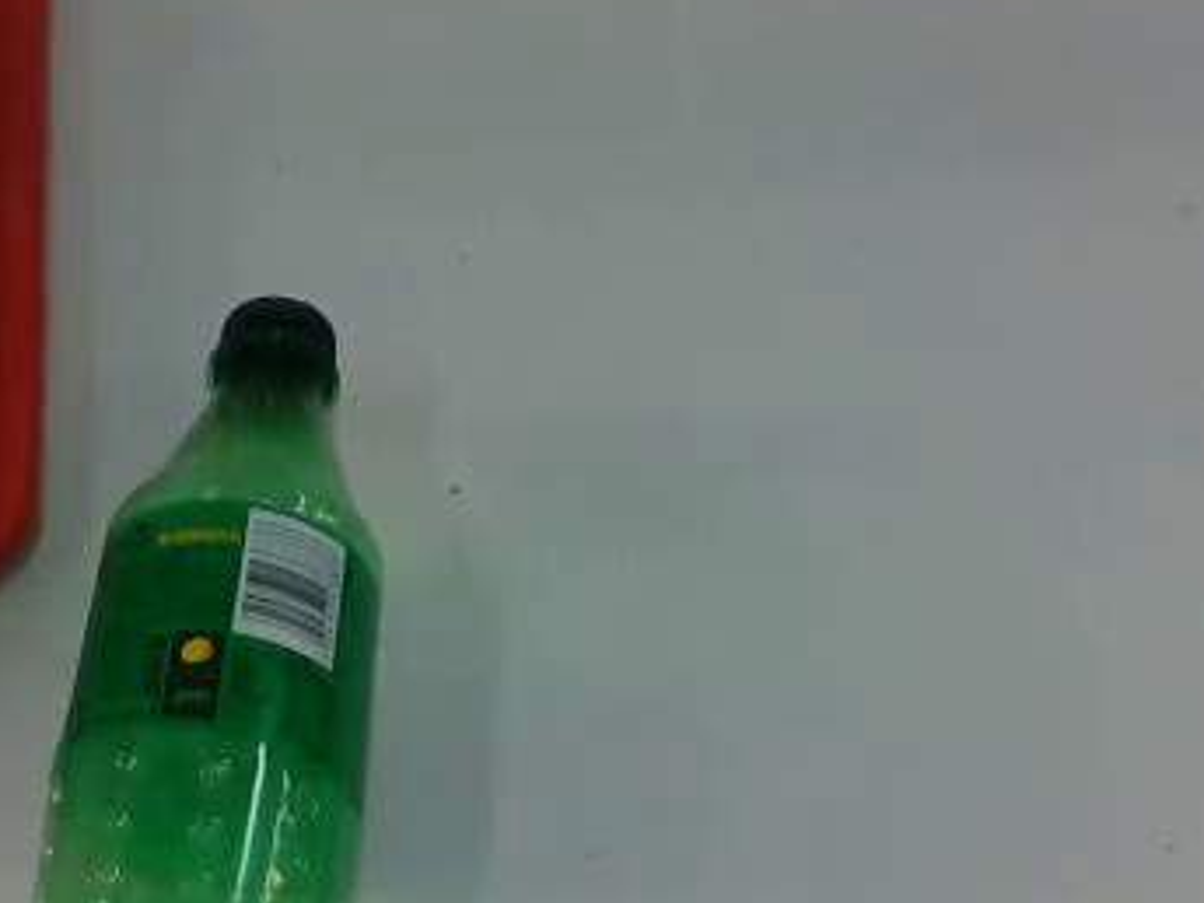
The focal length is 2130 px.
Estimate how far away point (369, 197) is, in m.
0.60
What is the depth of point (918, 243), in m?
0.59
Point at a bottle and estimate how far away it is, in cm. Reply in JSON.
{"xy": [201, 834], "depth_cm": 39.5}
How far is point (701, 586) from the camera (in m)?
0.51
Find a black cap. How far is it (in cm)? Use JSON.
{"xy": [281, 344], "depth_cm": 50.4}
